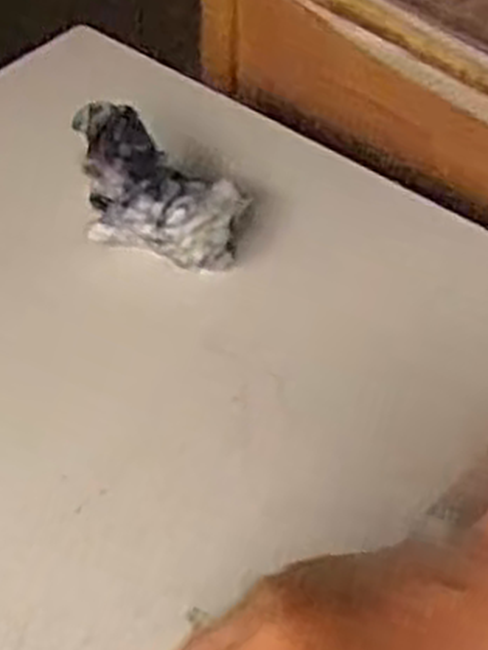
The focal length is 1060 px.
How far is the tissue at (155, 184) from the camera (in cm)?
46.0
